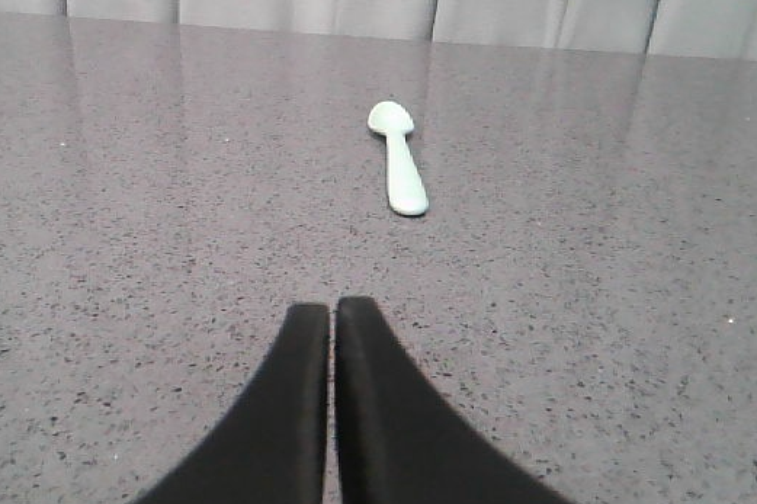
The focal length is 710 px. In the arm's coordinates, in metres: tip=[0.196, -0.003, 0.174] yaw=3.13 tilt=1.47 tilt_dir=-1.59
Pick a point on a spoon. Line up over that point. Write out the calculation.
Spoon: at (390, 118)
Where the gripper would land: below the image
Offset right in the image ≈ 0.063 m
Offset up in the image ≈ 0.378 m
Image right, in the arm's axes = (cos(yaw), sin(yaw)) = (cos(3.13), sin(3.13)) = (-1.000, 0.012)
Image up, in the arm's axes = (-sin(yaw), cos(yaw)) = (-0.012, -1.000)
Move = offset right * image right + offset up * image up = 0.063 * (-1.000, 0.012) + 0.378 * (-0.012, -1.000) = (-0.068, -0.377) m
New position = tip + move = (0.196, -0.003) + (-0.068, -0.377) = (0.128, -0.380) m
Length of the move = sqrt((-0.068)^2 + (-0.377)^2) = 0.383 m
Lined up before moving (within 0.02 m)? 0.383 >= 0.02, so no
